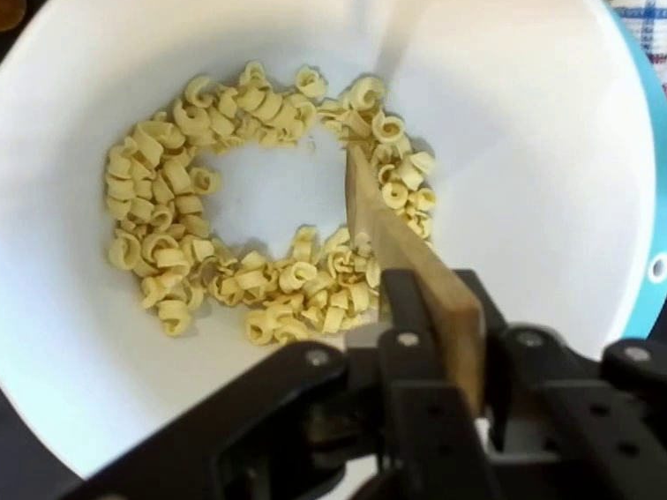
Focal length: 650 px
Pixel (253,230) appears at a camera distance of 398 millimetres.
The segment joining pixel (270,282) and pixel (183,489) has a length of 312 millimetres.
Pixel (7,137) sits 232 millimetres from the camera.
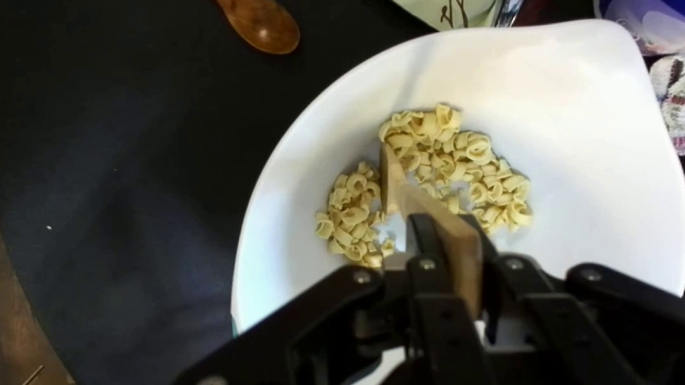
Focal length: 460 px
Pixel (200,199) appears at a camera distance of 432 millimetres.
The segment joining pixel (340,62) and pixel (190,255) has a length of 225 millimetres.
Pixel (151,21) sits 400 millimetres from the camera.
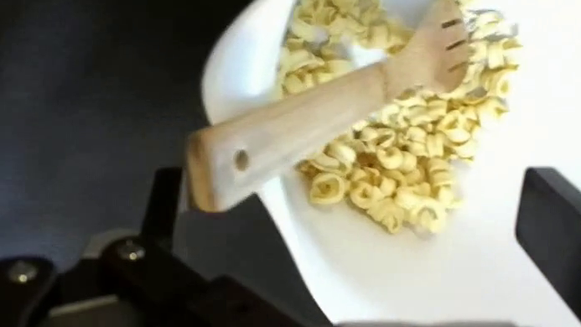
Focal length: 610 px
Pixel (74,275) appears at a camera distance of 115 millimetres.
The segment joining pixel (546,113) and pixel (111,200) has a length of 283 millimetres.
Pixel (301,42) sits 351 millimetres from the camera.
